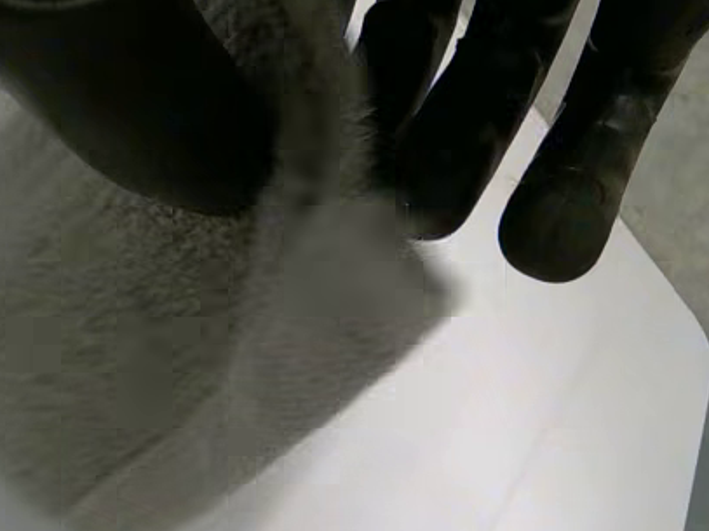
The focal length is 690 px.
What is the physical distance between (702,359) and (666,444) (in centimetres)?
17.3

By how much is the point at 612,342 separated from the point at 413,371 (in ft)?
0.806

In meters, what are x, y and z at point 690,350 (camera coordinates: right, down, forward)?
(0.308, 0.078, 0.633)

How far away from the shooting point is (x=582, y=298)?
548mm

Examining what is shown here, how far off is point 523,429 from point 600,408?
0.101 meters

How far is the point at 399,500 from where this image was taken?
0.303 m

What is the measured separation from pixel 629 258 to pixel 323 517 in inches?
19.06

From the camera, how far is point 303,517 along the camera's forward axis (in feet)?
0.880

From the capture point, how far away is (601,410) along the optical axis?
46.8 centimetres

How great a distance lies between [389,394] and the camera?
13.24 inches

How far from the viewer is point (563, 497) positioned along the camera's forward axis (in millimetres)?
388

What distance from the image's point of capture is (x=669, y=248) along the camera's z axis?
0.680 m

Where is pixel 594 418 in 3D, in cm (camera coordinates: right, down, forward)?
(15.9, 10.1, 45.5)

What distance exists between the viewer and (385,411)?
1.073 feet

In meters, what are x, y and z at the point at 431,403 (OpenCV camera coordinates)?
(0.039, 0.071, 0.352)

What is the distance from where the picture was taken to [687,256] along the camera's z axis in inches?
26.54
